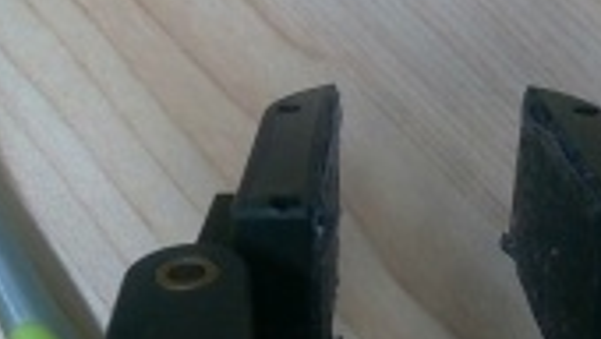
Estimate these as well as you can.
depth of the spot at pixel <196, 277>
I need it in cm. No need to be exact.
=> Depth: 7 centimeters.
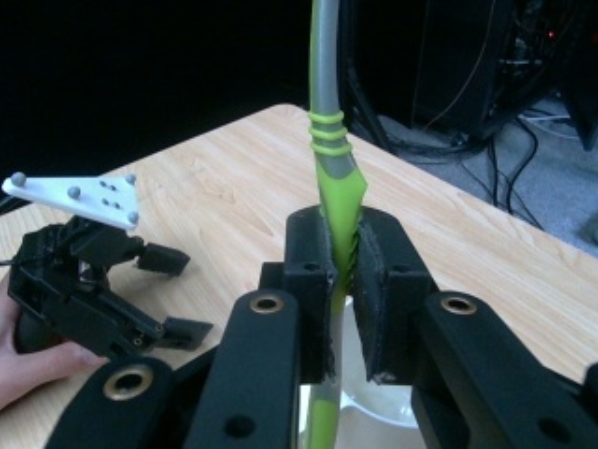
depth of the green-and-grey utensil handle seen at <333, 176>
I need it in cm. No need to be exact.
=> Depth: 10 centimeters.
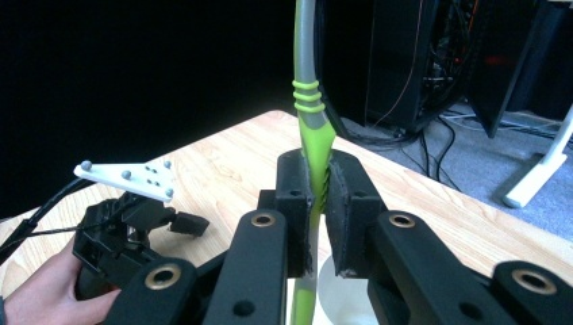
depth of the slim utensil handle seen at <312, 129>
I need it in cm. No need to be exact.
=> Depth: 10 centimeters.
